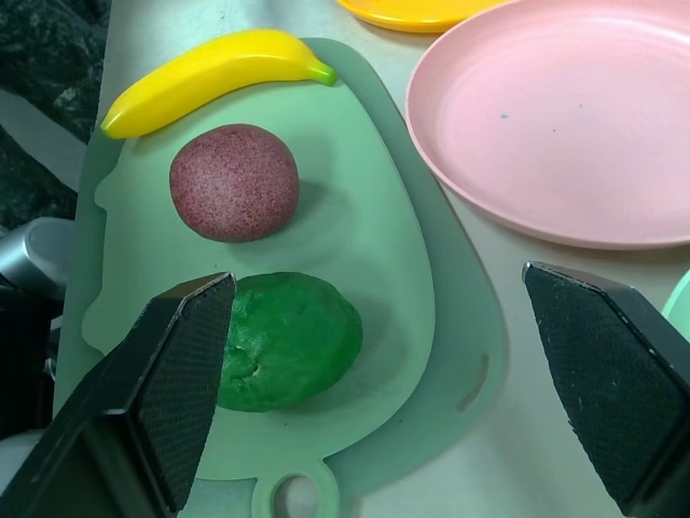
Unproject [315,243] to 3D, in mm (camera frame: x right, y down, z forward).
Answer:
(-12, -8, 225)

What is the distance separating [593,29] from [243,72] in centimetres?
23.4

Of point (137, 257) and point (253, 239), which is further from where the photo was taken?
point (137, 257)

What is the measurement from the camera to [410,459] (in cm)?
16.2

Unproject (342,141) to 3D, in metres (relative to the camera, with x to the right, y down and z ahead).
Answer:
(0.002, -0.071, 0.260)

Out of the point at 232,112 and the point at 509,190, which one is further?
the point at 232,112

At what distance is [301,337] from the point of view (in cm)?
14.7

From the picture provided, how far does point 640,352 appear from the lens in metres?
0.063

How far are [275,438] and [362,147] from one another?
0.167 meters

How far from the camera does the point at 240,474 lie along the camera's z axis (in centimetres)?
17.0

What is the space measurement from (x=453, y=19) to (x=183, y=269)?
0.799 ft

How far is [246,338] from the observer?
146 mm

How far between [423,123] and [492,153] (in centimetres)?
4.3

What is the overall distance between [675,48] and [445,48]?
0.447 feet

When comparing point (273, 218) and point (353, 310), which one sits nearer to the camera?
point (353, 310)

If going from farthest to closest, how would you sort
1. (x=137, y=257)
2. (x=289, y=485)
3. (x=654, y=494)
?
(x=137, y=257)
(x=289, y=485)
(x=654, y=494)

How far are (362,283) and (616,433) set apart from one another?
14.1cm

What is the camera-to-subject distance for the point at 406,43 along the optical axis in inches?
12.27

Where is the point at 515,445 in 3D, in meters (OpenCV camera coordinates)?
(0.068, 0.071, 0.161)

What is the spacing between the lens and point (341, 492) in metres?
0.159

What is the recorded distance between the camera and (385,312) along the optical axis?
0.195 m

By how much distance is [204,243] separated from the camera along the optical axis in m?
0.240

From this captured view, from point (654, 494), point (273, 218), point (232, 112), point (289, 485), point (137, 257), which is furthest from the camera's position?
point (232, 112)
